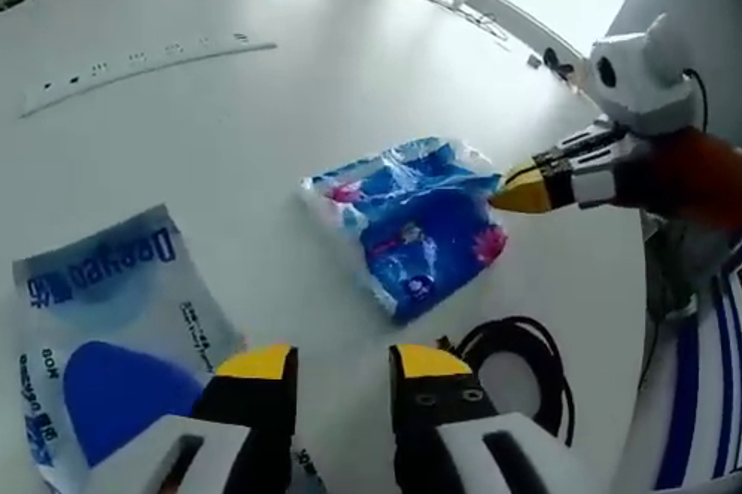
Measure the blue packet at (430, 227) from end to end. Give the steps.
Physical span ≈ 10.2 cm
Edge pixels: (379, 155), (468, 280)
Span in pixels = √((468 - 379)² + (280 - 155)²) = 153 px
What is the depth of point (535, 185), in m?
0.187
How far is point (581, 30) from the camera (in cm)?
136.1
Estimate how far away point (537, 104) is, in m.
0.543
